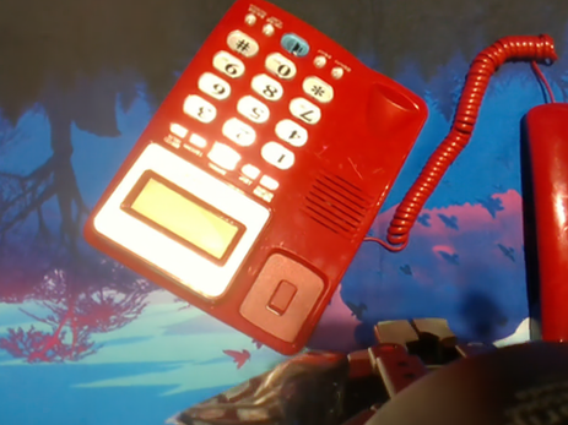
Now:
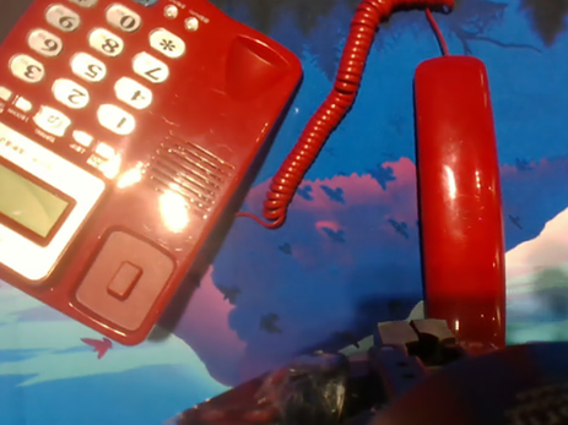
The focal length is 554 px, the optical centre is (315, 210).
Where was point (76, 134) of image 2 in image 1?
[244, 168]
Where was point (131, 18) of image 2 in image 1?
[287, 67]
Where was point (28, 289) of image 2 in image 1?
[201, 304]
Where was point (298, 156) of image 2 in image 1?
[422, 187]
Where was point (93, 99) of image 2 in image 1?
[258, 138]
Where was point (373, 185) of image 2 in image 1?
[484, 214]
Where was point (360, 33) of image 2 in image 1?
[477, 81]
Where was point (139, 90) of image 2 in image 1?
[295, 129]
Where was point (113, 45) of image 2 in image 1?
[272, 91]
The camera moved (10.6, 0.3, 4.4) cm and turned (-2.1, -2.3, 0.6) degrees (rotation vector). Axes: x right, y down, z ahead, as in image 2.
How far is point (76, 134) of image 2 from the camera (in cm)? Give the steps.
In image 1: (244, 168)
Lens distortion: small
With the camera's turn undone = (244, 168) rotated by (2.1, 2.3, -0.6) degrees = (266, 148)
Shift in x = 266 - 76 = 190 px
Pixels from centre = 266 - 315 = -49 px
Depth = (focal length * move right - pixels from centre * move ahead) / shift = (554 * 10.6 - (-49) * 4.4) / 190 = (5872.4 - (-215.6)) / 190 = 6088 / 190 = 32.0 cm
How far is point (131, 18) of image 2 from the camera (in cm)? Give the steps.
In image 1: (287, 67)
Lens distortion: small
With the camera's turn undone = (287, 67) rotated by (2.1, 2.3, -0.6) degrees = (307, 46)
Shift in x = 307 - 131 = 176 px
Pixels from centre = 307 - 315 = -8 px
Depth = (focal length * move right - pixels from centre * move ahead) / shift = (554 * 10.6 - (-8) * 4.4) / 176 = (5872.4 - (-35.2)) / 176 = 5907.6 / 176 = 33.6 cm
